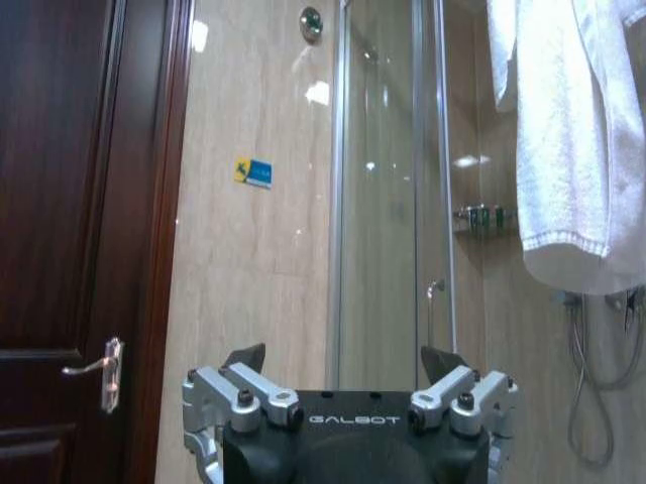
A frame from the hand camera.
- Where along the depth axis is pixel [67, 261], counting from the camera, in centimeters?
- About 89.6 cm from the camera.
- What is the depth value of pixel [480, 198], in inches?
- Estimated at 63.5 in.
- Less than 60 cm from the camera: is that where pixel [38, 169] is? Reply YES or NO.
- NO
